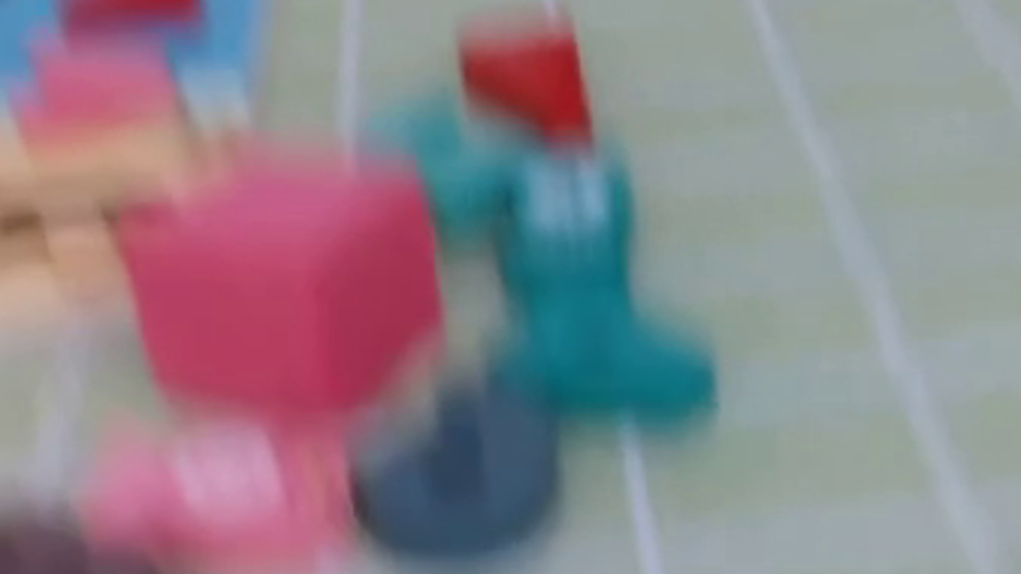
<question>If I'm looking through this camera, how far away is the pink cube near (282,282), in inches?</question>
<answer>12 inches.</answer>
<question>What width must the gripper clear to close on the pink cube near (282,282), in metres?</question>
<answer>0.05 metres.</answer>
